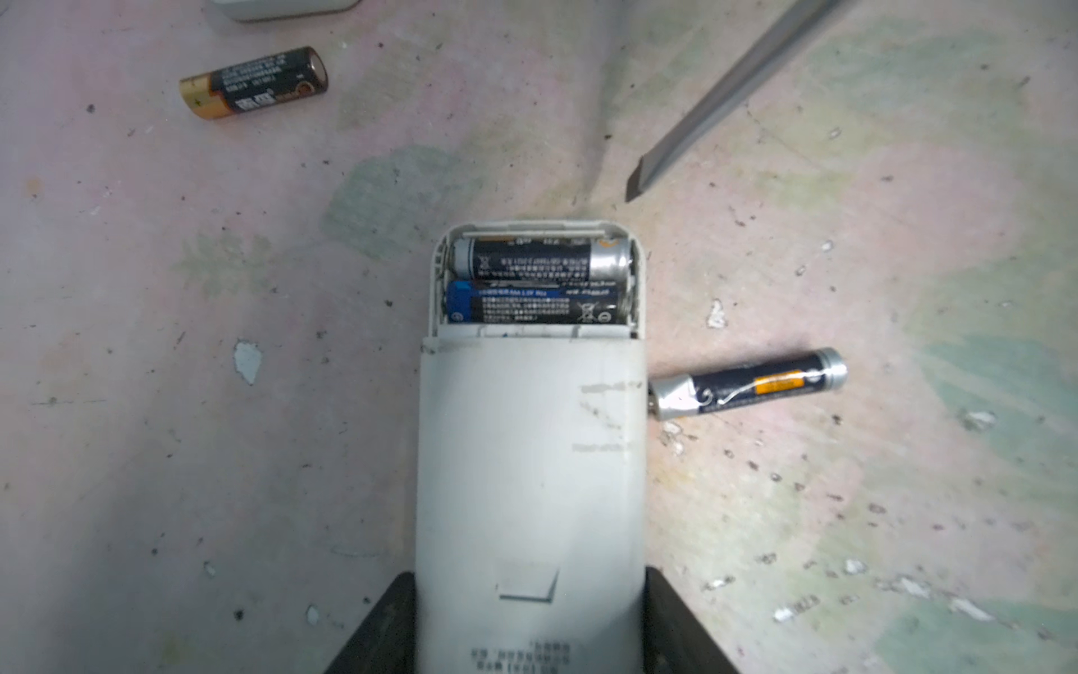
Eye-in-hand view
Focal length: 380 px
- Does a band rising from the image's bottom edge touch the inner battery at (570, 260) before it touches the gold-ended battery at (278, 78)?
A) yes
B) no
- A
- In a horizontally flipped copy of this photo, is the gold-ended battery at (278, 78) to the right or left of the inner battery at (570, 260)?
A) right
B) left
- A
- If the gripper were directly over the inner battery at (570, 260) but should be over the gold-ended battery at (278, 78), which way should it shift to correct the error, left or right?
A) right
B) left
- B
